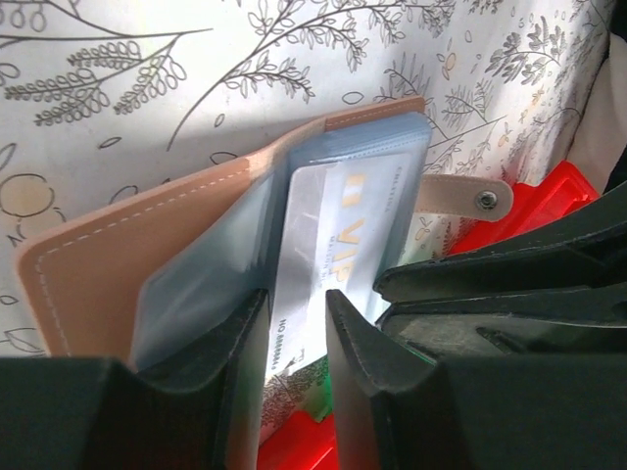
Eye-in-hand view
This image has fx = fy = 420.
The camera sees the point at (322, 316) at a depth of 169 millimeters.
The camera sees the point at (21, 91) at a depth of 80 millimeters.
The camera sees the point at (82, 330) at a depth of 96 millimeters.
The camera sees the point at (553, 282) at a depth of 173 millimeters.
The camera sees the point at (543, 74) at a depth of 271 millimeters.
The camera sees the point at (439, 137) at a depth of 210 millimeters.
